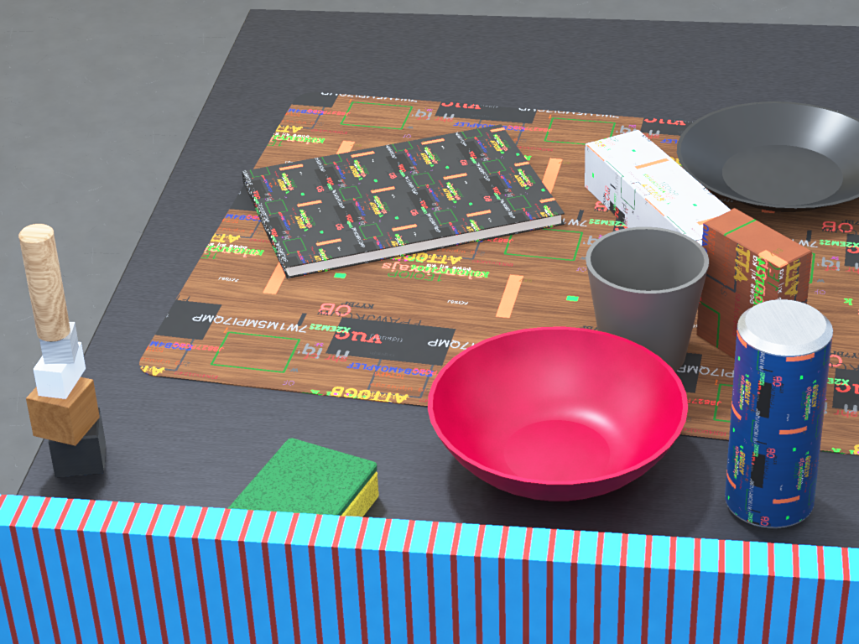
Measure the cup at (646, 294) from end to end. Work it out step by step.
Real size ≈ 7.2 cm
Opposite edges: (589, 280), (697, 307)
Apparent size = √((697 - 589)² + (307 - 280)²) = 111 px
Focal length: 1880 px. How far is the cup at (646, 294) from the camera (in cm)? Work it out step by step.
Distance = focal length × real size / apparent size = 1880 × 7.2 / 111 = 121.9 cm
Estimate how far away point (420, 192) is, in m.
1.427
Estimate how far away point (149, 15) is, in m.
3.278
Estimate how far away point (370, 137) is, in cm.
152.1
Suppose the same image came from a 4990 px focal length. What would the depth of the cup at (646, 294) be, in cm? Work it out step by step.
Distance = focal length × real size / apparent size = 4990 × 7.2 / 111 = 323.7 cm
